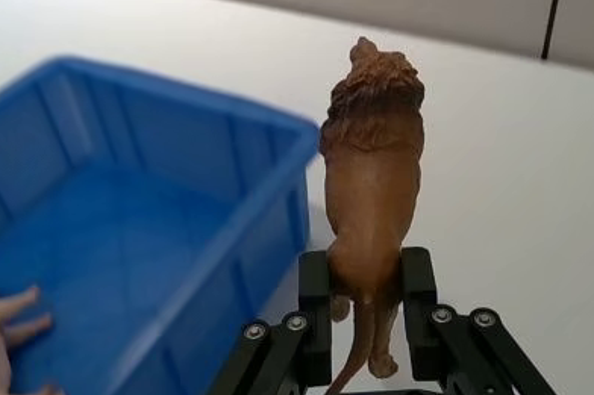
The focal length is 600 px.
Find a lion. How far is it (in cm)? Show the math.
Pixel: (372, 171)
Opposite edges: (326, 214), (412, 214)
Span in pixels = 412 - 326 = 86 px
Physical span: about 2.4 cm
Depth = focal length * physical span / span in pixels = 600 * 2.4 / 86 = 16.7 cm
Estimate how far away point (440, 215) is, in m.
0.340
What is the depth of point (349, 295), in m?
0.169
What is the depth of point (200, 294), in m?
0.222
